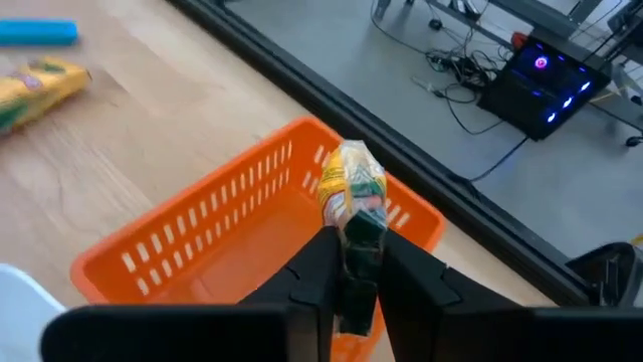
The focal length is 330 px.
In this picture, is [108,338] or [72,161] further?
[72,161]

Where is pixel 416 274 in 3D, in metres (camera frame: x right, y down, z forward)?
(0.020, 0.020, 0.071)

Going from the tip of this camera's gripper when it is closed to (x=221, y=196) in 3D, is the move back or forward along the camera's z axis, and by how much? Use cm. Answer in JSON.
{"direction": "forward", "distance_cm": 6.9}

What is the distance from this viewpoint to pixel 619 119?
2.353 metres

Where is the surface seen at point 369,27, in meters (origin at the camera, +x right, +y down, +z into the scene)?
(0.340, -1.139, 2.370)

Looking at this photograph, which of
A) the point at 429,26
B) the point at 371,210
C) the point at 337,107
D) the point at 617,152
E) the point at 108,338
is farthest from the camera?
the point at 429,26

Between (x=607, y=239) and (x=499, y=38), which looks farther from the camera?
(x=499, y=38)

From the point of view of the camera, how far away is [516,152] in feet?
6.135

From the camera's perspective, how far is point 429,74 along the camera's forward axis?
7.071ft

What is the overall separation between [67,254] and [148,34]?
228 mm

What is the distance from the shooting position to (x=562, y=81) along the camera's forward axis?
1.802m

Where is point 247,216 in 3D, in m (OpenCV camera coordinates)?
(-0.049, 0.022, 0.213)

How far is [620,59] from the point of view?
2426 mm

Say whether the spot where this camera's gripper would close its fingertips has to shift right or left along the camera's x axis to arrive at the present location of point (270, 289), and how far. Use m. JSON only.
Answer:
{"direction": "left", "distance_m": 0.021}

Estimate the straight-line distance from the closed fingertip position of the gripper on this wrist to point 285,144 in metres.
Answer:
0.112

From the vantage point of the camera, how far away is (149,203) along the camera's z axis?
0.686 ft

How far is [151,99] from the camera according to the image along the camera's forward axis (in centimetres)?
26.3

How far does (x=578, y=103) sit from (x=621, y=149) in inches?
31.68

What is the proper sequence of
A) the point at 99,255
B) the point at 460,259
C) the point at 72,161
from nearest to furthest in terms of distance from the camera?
the point at 99,255, the point at 72,161, the point at 460,259

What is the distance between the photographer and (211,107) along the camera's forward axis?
27.5 cm

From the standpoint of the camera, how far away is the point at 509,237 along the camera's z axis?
10.01 inches

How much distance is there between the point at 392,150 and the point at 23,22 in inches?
12.52

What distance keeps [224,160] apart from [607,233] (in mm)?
2091

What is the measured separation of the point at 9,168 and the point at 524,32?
261.7 centimetres

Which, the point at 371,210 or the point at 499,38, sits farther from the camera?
the point at 499,38

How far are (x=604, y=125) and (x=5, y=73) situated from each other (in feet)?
10.435

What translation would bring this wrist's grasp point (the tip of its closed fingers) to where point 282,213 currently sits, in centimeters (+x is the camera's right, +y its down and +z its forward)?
(-3.9, 0.3, 12.2)
